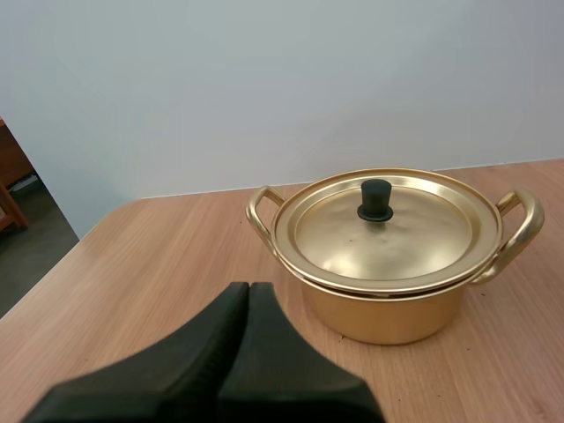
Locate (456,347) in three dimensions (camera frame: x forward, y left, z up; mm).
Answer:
(242, -119, -97)

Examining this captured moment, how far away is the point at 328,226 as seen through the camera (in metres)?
0.269

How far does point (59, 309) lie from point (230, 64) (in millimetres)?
332

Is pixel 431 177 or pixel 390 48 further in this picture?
pixel 390 48

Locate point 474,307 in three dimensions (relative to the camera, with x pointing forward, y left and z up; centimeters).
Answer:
(26.8, -14.7, -7.7)

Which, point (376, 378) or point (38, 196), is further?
point (38, 196)

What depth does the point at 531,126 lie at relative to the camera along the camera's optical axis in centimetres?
42.9

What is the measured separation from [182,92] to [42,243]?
1.691 meters

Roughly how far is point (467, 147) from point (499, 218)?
24.9 cm

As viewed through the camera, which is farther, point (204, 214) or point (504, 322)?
point (204, 214)

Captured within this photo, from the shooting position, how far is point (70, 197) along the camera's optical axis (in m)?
0.550

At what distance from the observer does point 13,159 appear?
1.972 m

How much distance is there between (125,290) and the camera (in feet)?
1.163

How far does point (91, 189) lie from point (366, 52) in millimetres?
452

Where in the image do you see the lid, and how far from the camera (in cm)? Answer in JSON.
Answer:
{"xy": [388, 233], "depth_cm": 24.3}

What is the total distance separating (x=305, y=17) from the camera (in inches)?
15.19

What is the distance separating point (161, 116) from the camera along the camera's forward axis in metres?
0.464

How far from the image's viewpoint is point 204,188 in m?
0.520
